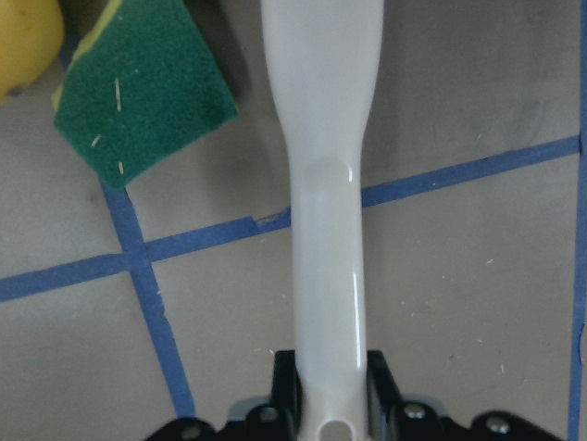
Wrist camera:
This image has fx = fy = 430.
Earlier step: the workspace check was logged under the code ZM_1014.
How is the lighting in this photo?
Rather dim, with soft shadows

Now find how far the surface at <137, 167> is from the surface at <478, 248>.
approx. 18.1 cm

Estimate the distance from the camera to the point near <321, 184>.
approx. 13.5 cm

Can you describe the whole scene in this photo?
A black gripper at the bottom edge is lined up with a long, glossy white object that runs up the middle of the view. Below it is a grey surface marked with crossing lines of blue tape. A green sponge with a yellow layer and part of a rounded yellow object are at the upper left.

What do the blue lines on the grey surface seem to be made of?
They seem to be made of adhesive tape.

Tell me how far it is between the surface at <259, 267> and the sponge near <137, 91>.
approx. 9.5 cm

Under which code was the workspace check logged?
ZM_1014

